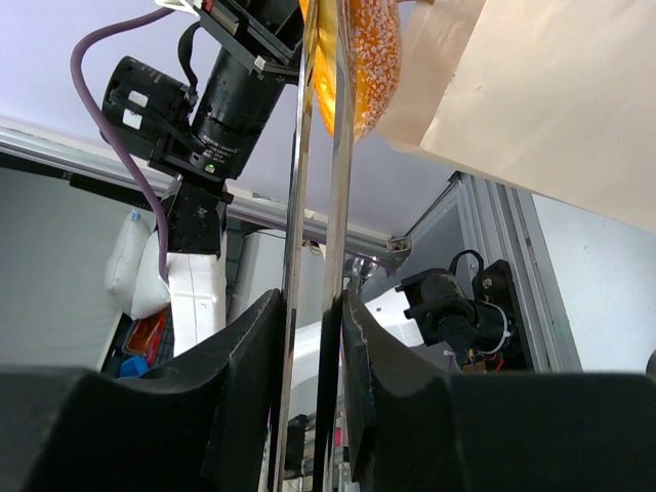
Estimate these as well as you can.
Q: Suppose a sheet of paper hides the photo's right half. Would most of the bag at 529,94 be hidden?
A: yes
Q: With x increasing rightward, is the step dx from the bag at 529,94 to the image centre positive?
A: no
